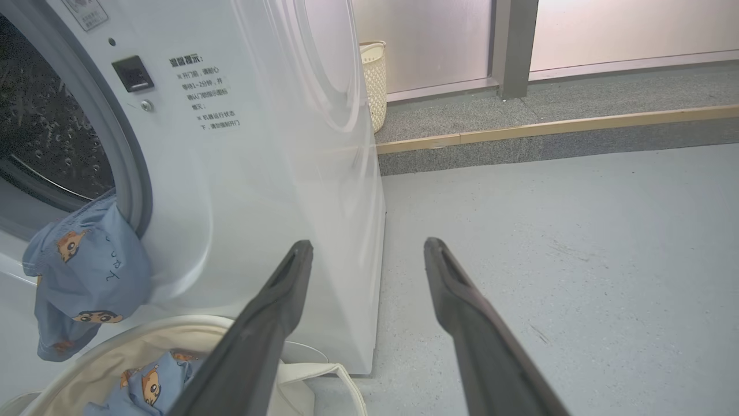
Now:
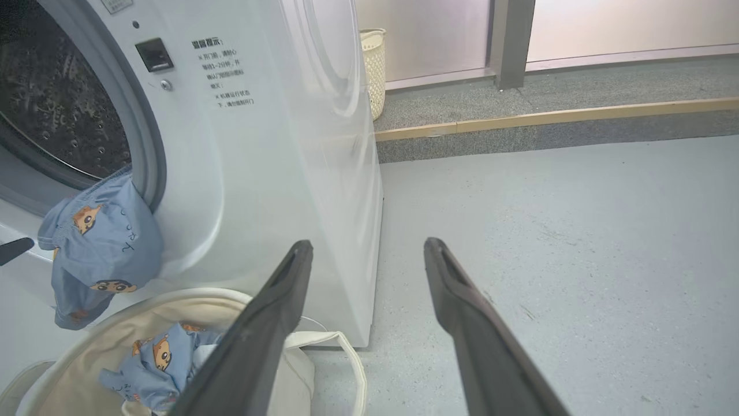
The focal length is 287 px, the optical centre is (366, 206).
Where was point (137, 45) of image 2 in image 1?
[114, 63]
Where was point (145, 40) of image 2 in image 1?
[122, 58]
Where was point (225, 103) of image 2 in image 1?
[208, 125]
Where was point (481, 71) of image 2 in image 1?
[484, 82]
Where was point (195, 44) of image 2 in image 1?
[173, 62]
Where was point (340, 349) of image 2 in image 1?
[341, 380]
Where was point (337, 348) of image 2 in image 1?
[338, 377]
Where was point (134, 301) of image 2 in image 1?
[123, 329]
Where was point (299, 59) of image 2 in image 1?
[291, 75]
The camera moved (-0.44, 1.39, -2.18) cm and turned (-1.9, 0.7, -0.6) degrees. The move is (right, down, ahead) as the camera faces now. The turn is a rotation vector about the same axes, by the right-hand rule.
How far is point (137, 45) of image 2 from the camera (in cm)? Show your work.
In image 1: (114, 63)
Lens distortion: too large to triangulate
Depth ≈ 21.1 cm
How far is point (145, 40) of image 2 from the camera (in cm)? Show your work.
In image 1: (122, 58)
Lens distortion: too large to triangulate
Depth ≈ 20.9 cm
